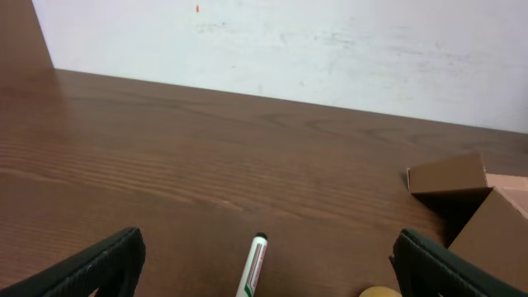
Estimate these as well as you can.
measured fingertip distance to the white whiteboard marker at (257, 251): 18.2 cm
